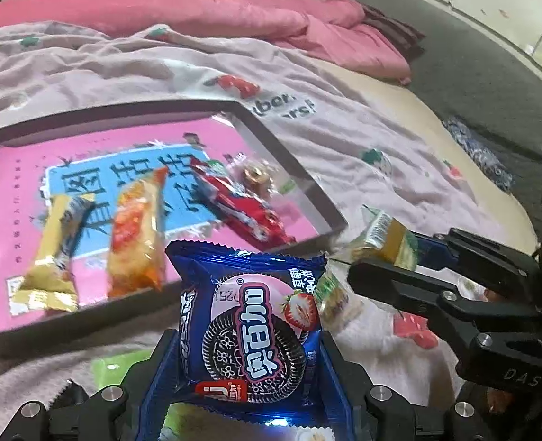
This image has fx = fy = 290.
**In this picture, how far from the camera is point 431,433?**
56 mm

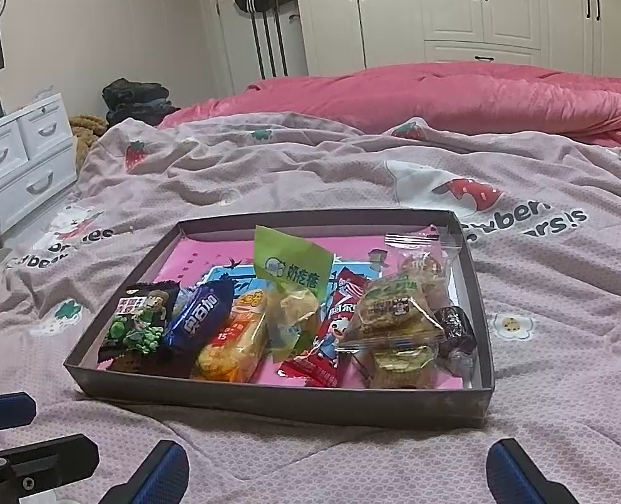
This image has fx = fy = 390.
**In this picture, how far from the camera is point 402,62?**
2359 mm

